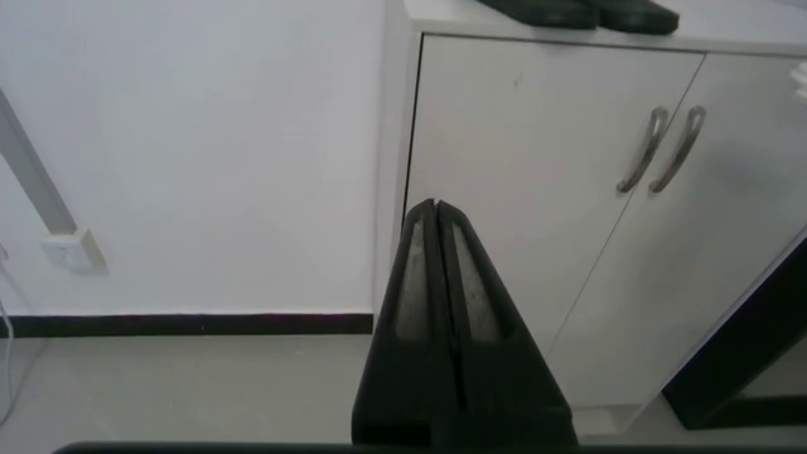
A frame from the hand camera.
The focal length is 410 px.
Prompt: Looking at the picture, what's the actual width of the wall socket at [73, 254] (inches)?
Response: Just about 2.7 inches.

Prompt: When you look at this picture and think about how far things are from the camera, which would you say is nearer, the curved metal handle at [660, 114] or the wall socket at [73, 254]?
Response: Should be the curved metal handle.

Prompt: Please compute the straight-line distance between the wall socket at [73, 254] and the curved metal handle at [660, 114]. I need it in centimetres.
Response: Just about 74.4 centimetres.

